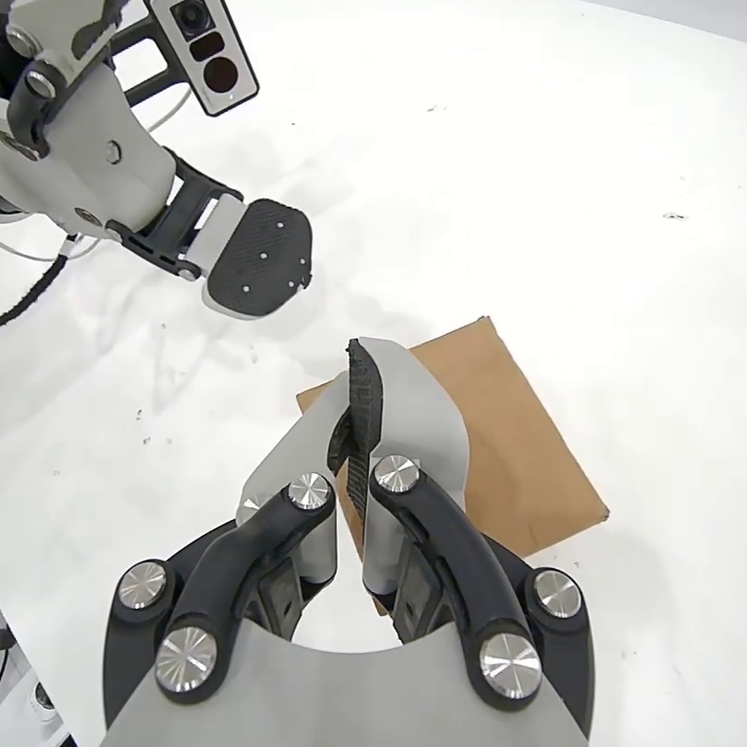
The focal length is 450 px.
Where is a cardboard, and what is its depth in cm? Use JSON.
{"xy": [528, 492], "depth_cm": 14.6}
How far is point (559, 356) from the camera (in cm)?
23.5
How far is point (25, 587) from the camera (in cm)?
28.3
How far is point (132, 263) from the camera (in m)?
0.349
